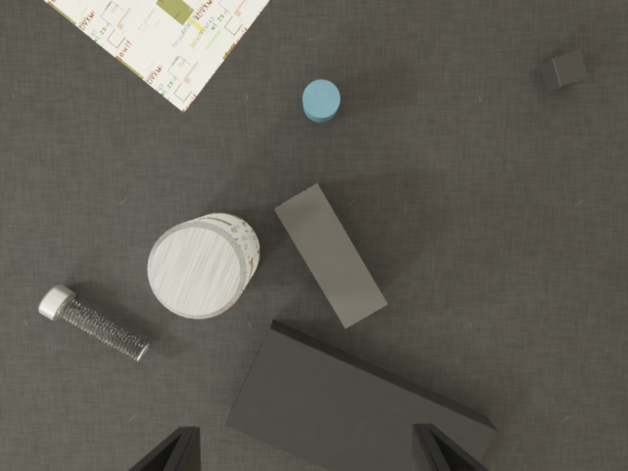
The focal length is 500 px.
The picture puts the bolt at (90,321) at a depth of 46.1 cm.
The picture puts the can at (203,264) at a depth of 36.7 cm.
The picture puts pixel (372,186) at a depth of 47.1 cm.
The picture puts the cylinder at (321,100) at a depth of 42.8 cm.
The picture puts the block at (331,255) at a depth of 43.2 cm.
